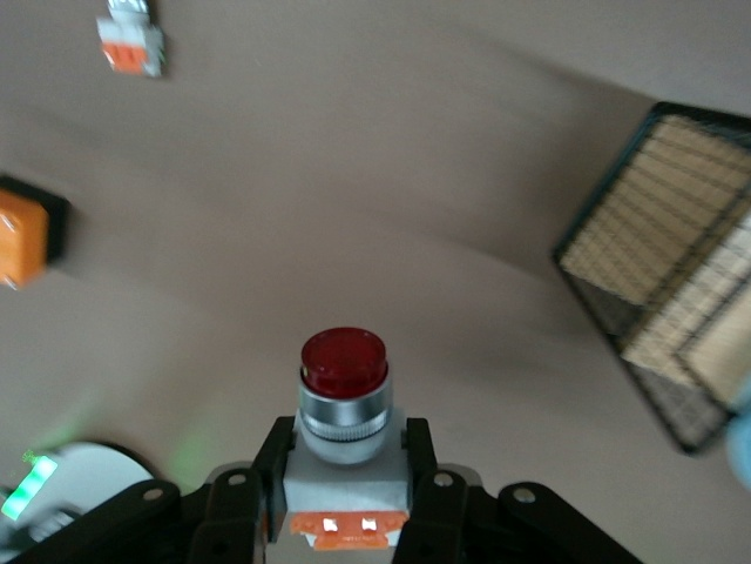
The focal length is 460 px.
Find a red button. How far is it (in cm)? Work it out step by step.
Location: (345, 367)
Endpoints: (303, 363), (386, 363)
Size in the image = 386 - 303 = 83 px
Physical size ~ 2.3 cm
Distance from the camera = focal length * physical size / size in the image = 460 * 2.3 / 83 = 12.7 cm
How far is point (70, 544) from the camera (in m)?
0.093
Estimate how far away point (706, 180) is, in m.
0.293
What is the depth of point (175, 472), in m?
0.630
